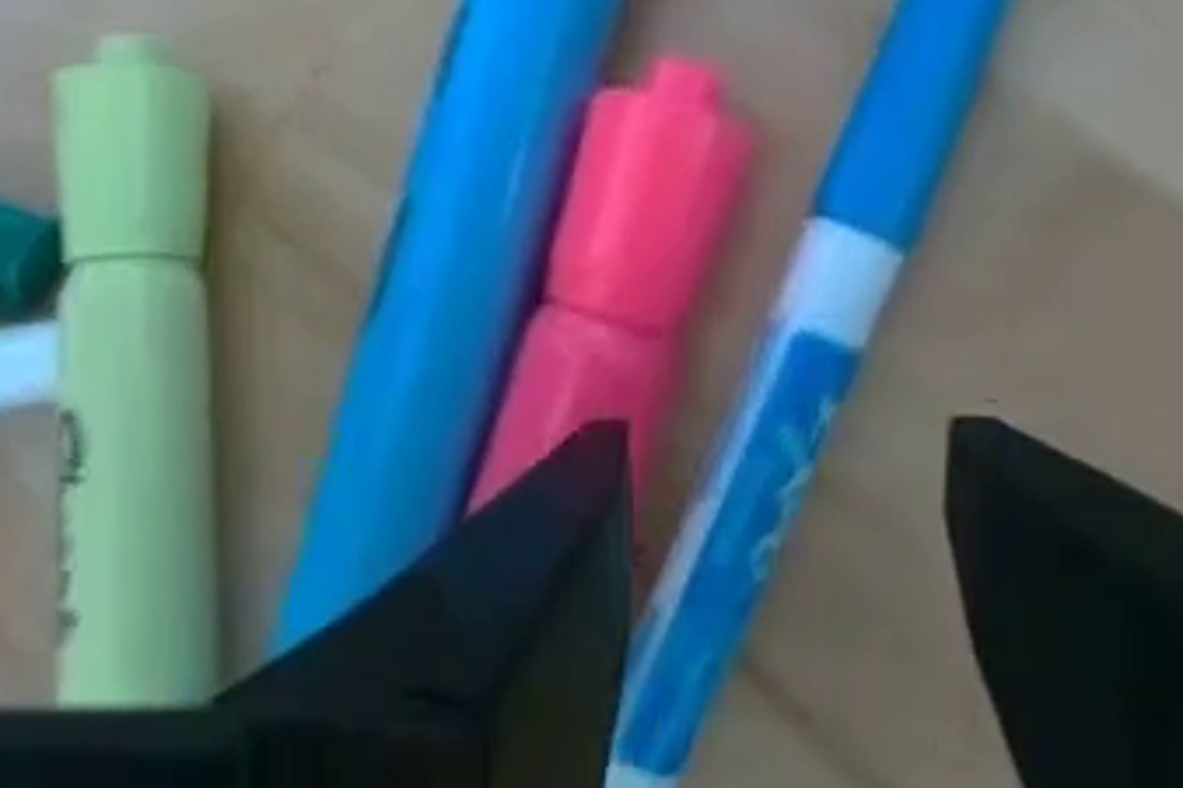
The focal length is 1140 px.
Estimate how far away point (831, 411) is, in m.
0.123
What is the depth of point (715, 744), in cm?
12.5
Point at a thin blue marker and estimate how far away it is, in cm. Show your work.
Location: (915, 103)
Endpoints: (767, 334), (854, 369)
Size in the image = sqrt((854 - 767)**2 + (369 - 334)**2) = 94 px
Real size ~ 1.0 cm
Depth = focal length * real size / size in the image = 1140 * 1.0 / 94 = 12.1 cm
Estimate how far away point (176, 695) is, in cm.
13.1
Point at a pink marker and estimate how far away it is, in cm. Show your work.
Location: (666, 148)
Endpoints: (548, 277), (682, 318)
Size in the image = sqrt((682 - 548)**2 + (318 - 277)**2) = 140 px
Real size ~ 1.5 cm
Depth = focal length * real size / size in the image = 1140 * 1.5 / 140 = 12.2 cm
